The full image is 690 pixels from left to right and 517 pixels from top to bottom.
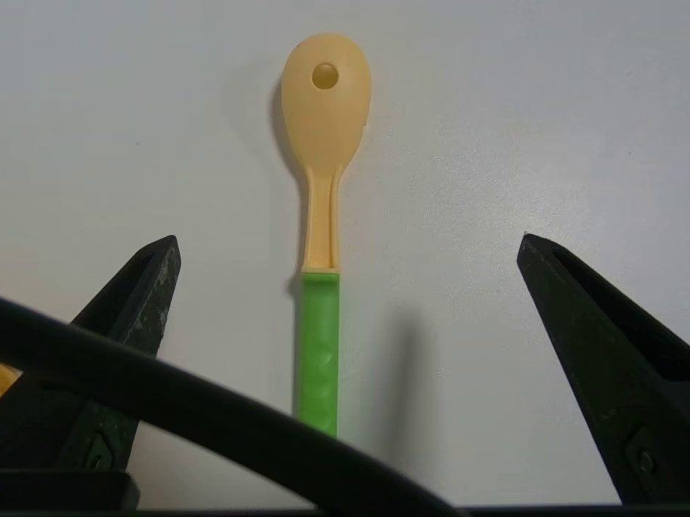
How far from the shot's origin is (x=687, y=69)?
20.3 centimetres

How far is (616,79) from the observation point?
20.3 cm

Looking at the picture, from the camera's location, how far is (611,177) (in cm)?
19.4

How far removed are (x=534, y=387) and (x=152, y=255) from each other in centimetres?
14.5

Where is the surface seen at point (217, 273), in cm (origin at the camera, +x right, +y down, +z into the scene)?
(-5.3, 0.6, 18.9)

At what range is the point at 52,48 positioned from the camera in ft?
0.695

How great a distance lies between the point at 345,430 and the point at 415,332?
46 mm

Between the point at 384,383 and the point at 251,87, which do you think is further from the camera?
the point at 251,87

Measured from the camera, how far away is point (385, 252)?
0.622 ft

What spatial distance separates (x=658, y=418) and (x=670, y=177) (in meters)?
0.153

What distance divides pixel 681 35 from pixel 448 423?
190 mm

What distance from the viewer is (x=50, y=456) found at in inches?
2.30

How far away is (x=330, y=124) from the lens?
0.184m

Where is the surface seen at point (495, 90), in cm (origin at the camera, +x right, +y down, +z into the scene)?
(6.4, -7.2, 20.3)

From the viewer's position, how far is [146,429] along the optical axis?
0.177 meters

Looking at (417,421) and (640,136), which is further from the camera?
(640,136)

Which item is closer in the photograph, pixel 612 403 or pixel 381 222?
pixel 612 403
